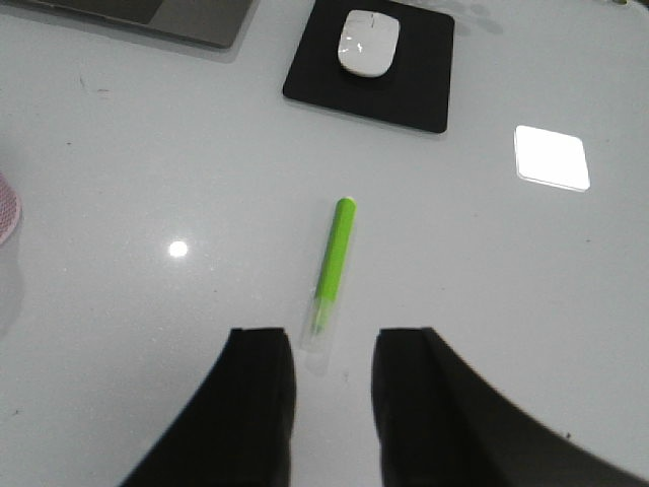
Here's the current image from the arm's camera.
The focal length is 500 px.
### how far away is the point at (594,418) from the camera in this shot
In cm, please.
34.3 centimeters.

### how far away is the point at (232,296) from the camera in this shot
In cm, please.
35.9 centimeters.

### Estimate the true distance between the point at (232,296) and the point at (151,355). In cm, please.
6.6 centimeters.

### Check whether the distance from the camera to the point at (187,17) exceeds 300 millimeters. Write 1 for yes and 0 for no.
1

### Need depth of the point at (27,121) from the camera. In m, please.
0.424 meters.

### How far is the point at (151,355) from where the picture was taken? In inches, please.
12.9 inches.

